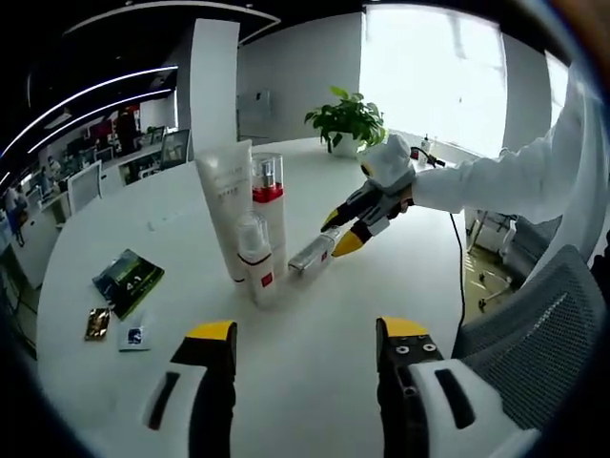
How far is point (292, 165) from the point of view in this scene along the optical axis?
76.1 cm

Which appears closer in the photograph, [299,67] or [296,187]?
[296,187]

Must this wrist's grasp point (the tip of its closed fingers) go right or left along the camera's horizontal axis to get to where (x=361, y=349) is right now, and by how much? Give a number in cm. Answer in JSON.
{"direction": "right", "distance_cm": 6.1}

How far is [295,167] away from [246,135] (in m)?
3.005

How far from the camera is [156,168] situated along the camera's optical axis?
67.68 inches

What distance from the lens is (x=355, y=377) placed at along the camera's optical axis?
16.2cm

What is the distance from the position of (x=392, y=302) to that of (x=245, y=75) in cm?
384.0

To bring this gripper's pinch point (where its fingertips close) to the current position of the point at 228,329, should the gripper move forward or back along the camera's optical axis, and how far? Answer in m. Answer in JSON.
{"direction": "back", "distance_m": 0.032}

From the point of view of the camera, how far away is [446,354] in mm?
167

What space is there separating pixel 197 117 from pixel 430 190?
2831 mm

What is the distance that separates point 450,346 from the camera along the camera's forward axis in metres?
0.175

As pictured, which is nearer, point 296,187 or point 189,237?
point 189,237

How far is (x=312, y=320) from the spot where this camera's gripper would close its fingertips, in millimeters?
115

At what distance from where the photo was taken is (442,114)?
1.567 m

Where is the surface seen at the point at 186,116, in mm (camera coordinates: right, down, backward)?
(-1673, -1538, -2058)

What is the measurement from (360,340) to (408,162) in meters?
0.244

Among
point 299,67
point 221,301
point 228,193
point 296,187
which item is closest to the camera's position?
point 228,193

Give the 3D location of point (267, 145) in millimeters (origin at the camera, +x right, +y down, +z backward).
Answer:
(-253, -512, -1137)

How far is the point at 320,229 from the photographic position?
0.389 m

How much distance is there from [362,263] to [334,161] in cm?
63.5

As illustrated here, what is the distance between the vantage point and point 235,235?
19.7 centimetres

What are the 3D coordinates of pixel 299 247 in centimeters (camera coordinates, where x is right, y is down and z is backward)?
(-1.5, 3.0, -34.0)

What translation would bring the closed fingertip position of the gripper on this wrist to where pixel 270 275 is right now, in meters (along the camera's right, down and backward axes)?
(-0.039, -0.001, -0.087)

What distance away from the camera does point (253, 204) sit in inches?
8.20

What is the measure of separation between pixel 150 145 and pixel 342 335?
3423 millimetres

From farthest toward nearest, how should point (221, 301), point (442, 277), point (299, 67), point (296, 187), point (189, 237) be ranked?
point (299, 67) → point (296, 187) → point (189, 237) → point (442, 277) → point (221, 301)

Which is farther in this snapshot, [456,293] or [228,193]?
[456,293]
